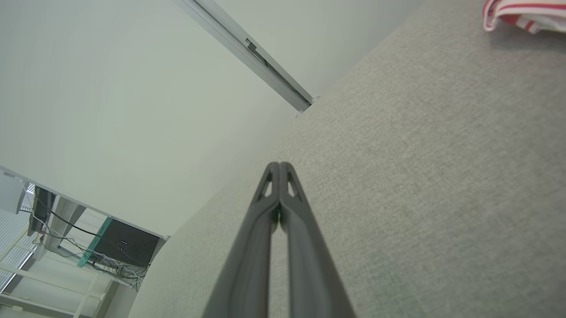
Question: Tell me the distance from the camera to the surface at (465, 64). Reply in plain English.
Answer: The camera's distance to the surface at (465, 64) comes out to 183 millimeters.

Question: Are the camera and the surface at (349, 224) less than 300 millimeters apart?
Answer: yes

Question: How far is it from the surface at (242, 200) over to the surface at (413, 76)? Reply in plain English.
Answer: The actual distance between the surface at (242, 200) and the surface at (413, 76) is close to 290 millimeters.

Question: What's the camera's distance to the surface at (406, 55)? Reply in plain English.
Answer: The z-distance from the camera to the surface at (406, 55) is 256 millimeters.

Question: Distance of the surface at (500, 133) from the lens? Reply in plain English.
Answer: The surface at (500, 133) is at a depth of 135 millimeters.

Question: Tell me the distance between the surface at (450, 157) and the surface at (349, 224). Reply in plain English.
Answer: The direct distance between the surface at (450, 157) and the surface at (349, 224) works out to 89 millimeters.

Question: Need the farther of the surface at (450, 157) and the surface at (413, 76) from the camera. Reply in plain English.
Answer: Depth comparison of the surface at (450, 157) and the surface at (413, 76): the farther is the surface at (413, 76).

